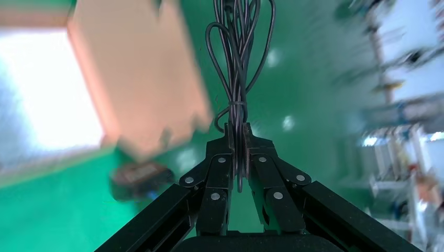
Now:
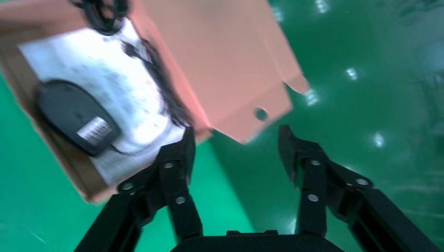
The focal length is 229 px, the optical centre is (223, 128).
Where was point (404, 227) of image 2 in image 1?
on the gripper
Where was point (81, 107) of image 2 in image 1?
out of view
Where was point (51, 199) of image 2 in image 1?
out of view
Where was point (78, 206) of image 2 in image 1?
out of view
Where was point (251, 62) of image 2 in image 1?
[165, 114]
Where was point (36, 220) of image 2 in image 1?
out of view
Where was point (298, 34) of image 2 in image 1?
[214, 97]
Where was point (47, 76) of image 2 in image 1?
out of view
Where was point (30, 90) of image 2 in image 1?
out of view
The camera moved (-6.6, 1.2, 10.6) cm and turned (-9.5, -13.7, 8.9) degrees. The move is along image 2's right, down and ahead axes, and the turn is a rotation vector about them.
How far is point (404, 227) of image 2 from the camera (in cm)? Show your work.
Same point in image 1: it moves with the camera, so can't triangulate
Depth by eye ~ 7.7 cm
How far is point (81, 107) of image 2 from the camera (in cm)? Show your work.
Same point in image 1: out of view, so can't triangulate
Depth by eye ~ 28.9 cm
